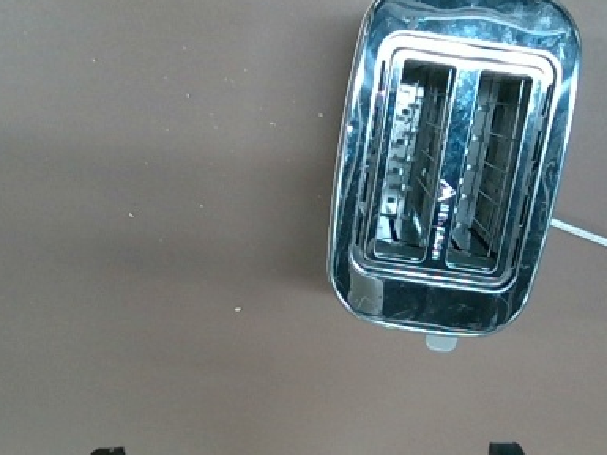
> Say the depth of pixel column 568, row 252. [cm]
about 59.0 cm
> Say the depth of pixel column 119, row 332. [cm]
about 65.8 cm
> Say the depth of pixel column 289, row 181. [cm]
about 60.6 cm
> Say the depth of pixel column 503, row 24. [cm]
about 38.8 cm
